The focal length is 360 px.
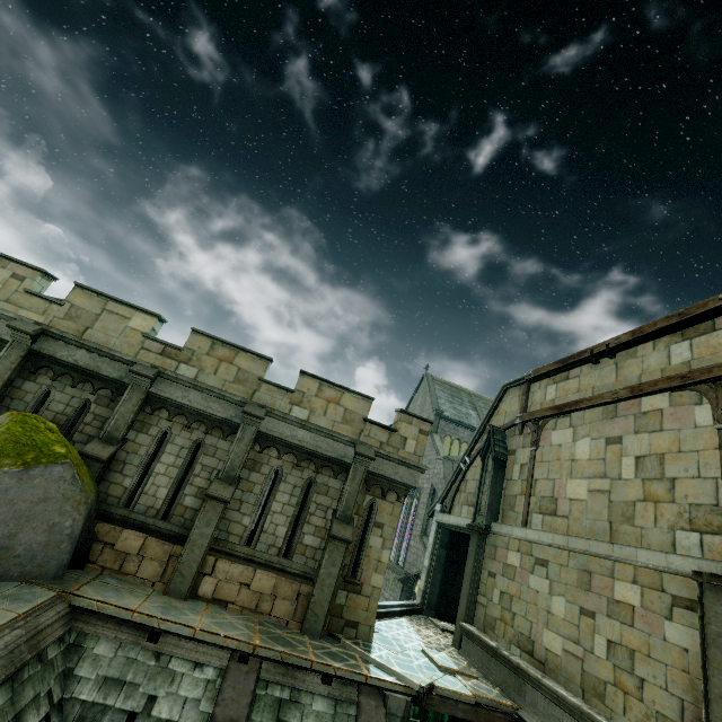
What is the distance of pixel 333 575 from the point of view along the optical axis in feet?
31.9

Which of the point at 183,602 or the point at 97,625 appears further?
the point at 183,602

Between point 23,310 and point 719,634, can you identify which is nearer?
point 719,634

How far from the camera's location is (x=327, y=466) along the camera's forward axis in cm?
1102

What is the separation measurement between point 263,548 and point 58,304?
906 centimetres

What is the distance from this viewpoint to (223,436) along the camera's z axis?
10500mm

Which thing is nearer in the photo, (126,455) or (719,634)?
(719,634)

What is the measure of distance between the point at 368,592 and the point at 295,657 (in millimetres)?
2977

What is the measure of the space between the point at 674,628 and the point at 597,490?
347 centimetres

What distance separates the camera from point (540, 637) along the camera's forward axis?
31.3 feet

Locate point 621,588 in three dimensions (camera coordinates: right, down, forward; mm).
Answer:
(5853, 5116, 8125)

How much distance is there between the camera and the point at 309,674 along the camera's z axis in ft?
26.1

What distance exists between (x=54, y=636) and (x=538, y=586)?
11.3 meters

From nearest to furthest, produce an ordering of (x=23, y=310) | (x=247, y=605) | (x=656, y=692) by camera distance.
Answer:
1. (x=656, y=692)
2. (x=247, y=605)
3. (x=23, y=310)

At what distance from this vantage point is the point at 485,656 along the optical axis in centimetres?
1073

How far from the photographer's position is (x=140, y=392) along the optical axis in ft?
33.2

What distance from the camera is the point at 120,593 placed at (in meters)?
7.92

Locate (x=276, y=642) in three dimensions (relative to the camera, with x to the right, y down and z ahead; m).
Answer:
(-1.90, 6.36, 8.16)

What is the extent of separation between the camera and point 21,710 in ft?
17.7

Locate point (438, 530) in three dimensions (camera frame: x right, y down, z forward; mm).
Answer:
(3639, 7995, 17000)

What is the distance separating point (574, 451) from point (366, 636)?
8162 mm

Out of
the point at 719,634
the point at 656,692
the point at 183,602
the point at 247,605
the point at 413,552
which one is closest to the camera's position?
the point at 719,634

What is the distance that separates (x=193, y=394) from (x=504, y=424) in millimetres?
11949
